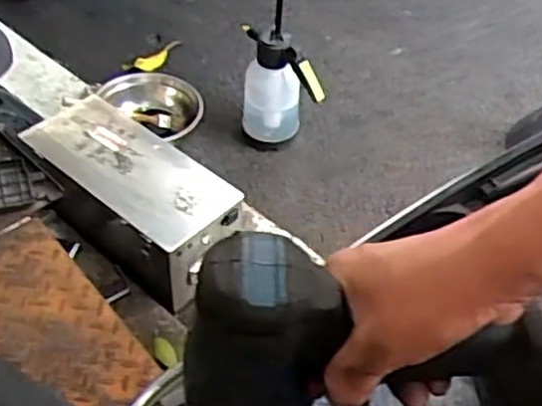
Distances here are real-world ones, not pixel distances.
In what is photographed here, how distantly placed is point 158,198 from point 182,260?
4.53 inches

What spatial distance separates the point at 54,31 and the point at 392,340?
1.780 metres

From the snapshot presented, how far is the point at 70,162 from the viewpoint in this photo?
4.189ft

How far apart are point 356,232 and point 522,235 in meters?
1.162

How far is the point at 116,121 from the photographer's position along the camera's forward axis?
136.8 cm

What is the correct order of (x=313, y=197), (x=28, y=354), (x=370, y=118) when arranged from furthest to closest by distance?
(x=370, y=118), (x=313, y=197), (x=28, y=354)

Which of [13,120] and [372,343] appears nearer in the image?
[372,343]

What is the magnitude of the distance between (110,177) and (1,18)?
0.850 m

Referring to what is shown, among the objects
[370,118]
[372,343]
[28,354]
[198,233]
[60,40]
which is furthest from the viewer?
[60,40]

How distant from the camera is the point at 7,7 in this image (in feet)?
6.114

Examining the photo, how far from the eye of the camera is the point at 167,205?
123.1 centimetres

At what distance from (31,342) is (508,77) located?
132.4 cm

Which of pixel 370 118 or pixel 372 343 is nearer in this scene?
pixel 372 343

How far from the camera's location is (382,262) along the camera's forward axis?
341 mm

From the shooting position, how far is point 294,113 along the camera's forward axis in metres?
1.547

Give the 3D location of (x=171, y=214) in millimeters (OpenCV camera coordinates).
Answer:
(-169, 20, 1220)

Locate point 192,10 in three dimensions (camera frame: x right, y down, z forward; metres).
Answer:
(-0.202, -0.498, 1.839)

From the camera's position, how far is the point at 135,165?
1.293 m

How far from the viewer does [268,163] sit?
1.558 metres

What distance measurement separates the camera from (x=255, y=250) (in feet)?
1.111

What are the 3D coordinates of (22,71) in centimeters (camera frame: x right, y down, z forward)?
(-60.3, -32.1, 174.4)

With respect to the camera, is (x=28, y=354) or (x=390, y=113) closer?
(x=28, y=354)

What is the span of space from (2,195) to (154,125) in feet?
1.441
